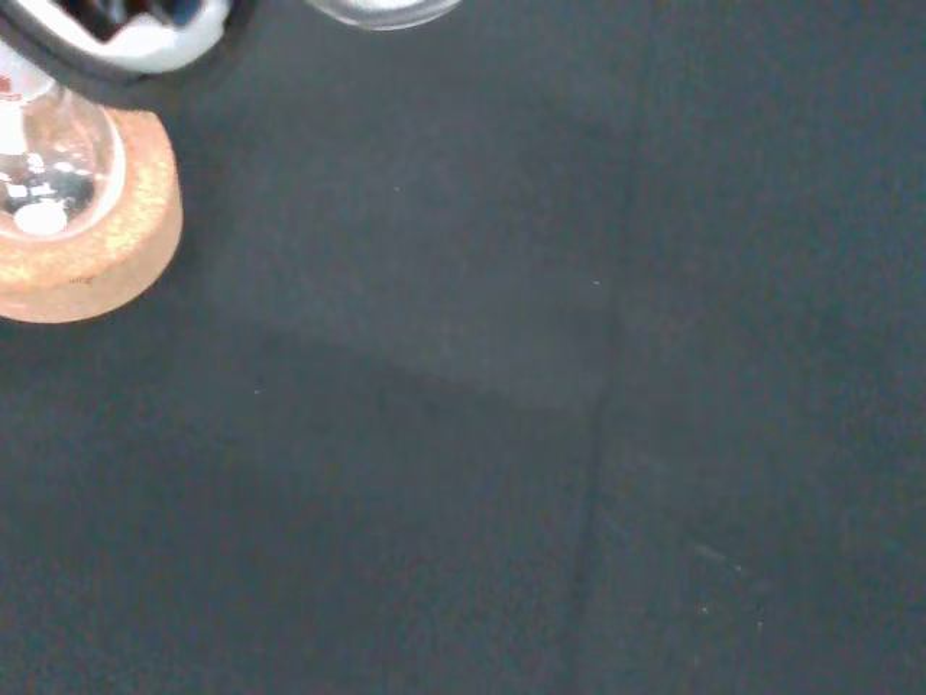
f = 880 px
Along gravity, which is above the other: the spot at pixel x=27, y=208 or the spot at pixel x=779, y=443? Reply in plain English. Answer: It's the spot at pixel x=27, y=208.
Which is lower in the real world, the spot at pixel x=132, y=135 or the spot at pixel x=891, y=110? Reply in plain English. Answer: The spot at pixel x=891, y=110 is lower.
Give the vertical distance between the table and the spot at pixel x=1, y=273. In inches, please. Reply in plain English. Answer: It's 1.1 in up.
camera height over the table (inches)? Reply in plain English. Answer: It's 11.1 in up.
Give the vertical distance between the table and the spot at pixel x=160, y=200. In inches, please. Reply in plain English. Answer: It's 1.1 in up.
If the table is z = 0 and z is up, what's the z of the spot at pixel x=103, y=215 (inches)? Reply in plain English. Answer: Its height is 1.1 in.
